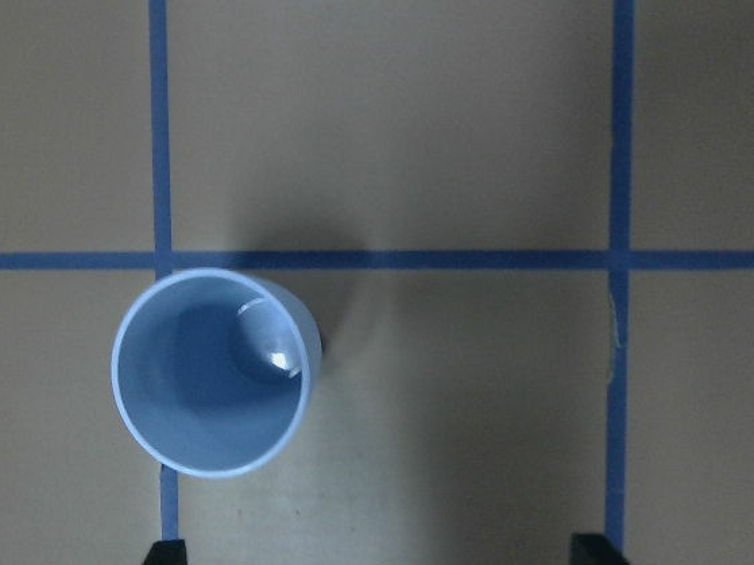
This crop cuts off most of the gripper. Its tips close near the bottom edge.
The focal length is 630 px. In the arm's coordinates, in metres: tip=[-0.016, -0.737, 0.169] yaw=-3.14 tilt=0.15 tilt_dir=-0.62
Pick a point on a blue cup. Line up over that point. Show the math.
Blue cup: at (219, 349)
Where the gripper would land: (393, 424)
Error right in the image ~ -0.092 m
Error up in the image ~ 0.042 m
Image right, in the arm's axes = (cos(yaw), sin(yaw)) = (cos(-3.14), sin(-3.14)) = (-1.000, -0.002)
Image up, in the arm's axes = (-sin(yaw), cos(yaw)) = (0.002, -1.000)
Move = error right * image right + error up * image up = -0.092 * (-1.000, -0.002) + 0.042 * (0.002, -1.000) = (0.092, -0.042) m
Target = tip + move = (-0.016, -0.737) + (0.092, -0.042) = (0.076, -0.779) m
Length of the move = sqrt(0.092**2 + (-0.042)**2) = 0.101 m
Lined up before moving (within 0.02 m)? 0.101 >= 0.02, so no
